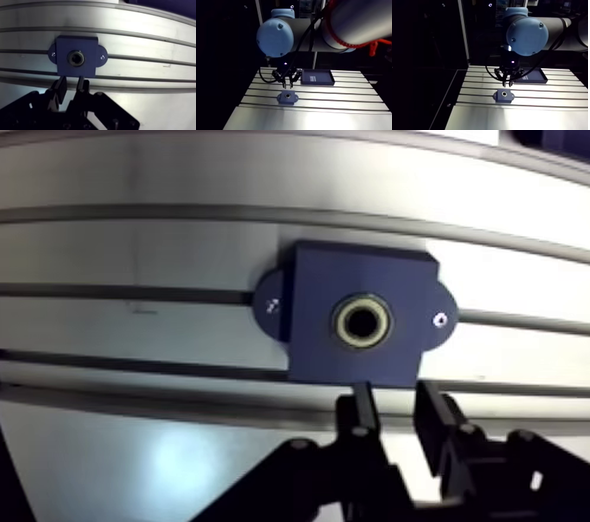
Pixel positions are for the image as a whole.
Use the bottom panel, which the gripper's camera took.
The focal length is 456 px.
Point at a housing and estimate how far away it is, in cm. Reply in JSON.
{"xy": [318, 284], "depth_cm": 23.2}
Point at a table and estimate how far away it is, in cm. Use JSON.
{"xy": [112, 259], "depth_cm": 24.5}
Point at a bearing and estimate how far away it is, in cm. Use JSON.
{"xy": [342, 320], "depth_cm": 23.8}
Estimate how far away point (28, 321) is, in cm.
26.2
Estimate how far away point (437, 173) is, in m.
0.227
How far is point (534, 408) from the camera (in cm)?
30.0
